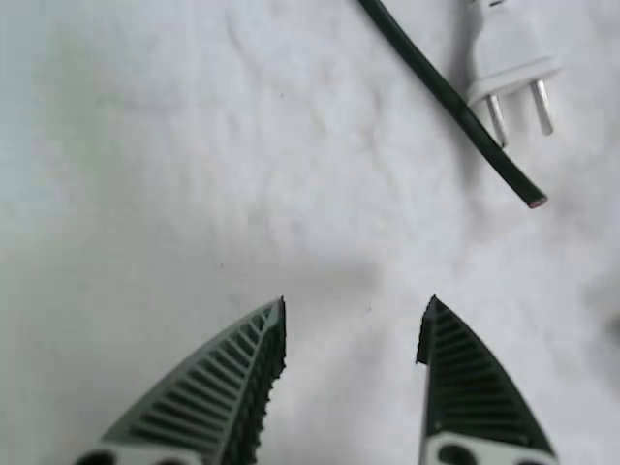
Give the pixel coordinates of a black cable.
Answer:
[436,87]

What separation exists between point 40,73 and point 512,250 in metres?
0.17

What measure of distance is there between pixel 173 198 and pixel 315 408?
0.285 ft

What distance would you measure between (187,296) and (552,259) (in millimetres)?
119

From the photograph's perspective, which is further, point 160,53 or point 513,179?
point 160,53

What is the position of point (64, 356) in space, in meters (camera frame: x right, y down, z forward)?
(-0.093, 0.046, 0.166)

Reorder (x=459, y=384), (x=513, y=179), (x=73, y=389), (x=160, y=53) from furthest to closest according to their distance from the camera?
1. (x=73, y=389)
2. (x=160, y=53)
3. (x=513, y=179)
4. (x=459, y=384)

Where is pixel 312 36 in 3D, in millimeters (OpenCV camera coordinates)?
(1, -61, 135)

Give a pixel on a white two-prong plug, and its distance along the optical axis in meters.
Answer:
(509,58), 0.118 meters

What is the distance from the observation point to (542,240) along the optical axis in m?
0.13

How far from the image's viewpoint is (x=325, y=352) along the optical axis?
0.484ft

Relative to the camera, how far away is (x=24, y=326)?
168 mm

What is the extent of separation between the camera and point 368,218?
0.14 meters

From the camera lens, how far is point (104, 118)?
15.1 cm

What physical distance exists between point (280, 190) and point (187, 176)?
1.29 inches

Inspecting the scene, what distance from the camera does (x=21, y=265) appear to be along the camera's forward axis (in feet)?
0.54

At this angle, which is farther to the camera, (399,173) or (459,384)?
(399,173)

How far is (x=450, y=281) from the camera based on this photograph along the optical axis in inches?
5.40

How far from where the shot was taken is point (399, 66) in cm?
13.2
